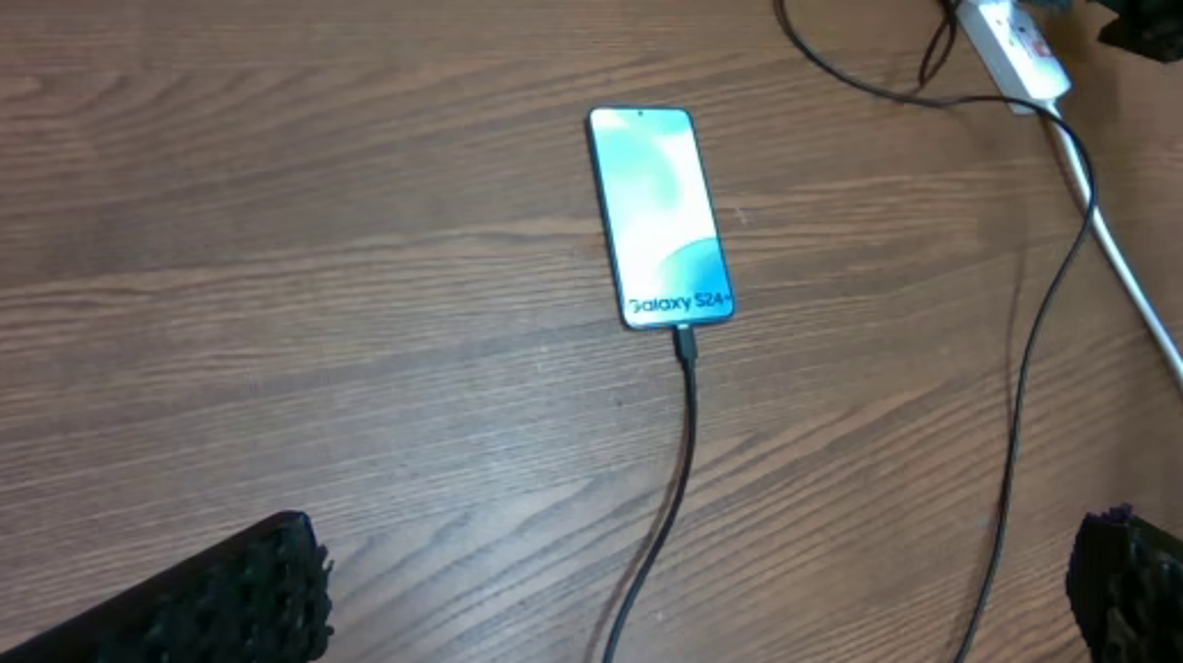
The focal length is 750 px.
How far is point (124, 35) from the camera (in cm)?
42.3
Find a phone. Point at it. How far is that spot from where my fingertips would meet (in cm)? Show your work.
Where the fingertips would meet: pixel (678, 554), depth ≈ 9.5 cm
Phone: pixel (671, 275), depth ≈ 47.6 cm
Forward = object depth - fingertip depth = 47.6 - 9.5 = 38.1 cm
Right of the fingertips ≈ -0.8 cm
Down from the fingertips ≈ -4.4 cm
Straight-line distance = sqrt(forward^2 + right^2 + down^2) = sqrt(38.1^2 + (-0.8)^2 + (-4.4)^2) = 38.4 cm
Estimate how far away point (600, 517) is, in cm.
41.4
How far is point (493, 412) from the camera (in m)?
0.415
